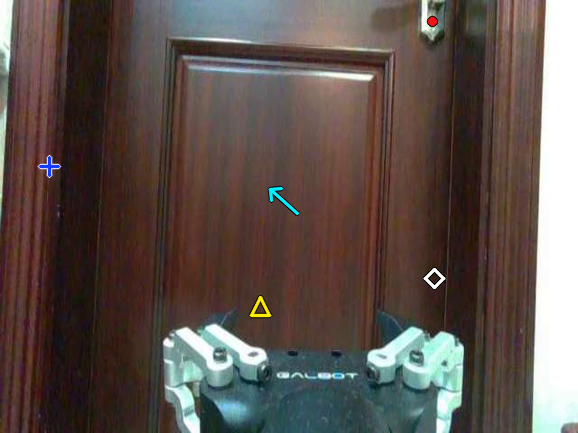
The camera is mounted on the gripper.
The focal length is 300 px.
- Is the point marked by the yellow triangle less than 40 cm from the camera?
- no
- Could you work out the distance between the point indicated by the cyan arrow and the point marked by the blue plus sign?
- 35 cm
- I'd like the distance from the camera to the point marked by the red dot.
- 55 cm
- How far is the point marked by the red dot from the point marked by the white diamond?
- 37 cm
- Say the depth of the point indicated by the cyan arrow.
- 56 cm
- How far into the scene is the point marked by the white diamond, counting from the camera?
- 55 cm
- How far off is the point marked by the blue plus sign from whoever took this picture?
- 45 cm
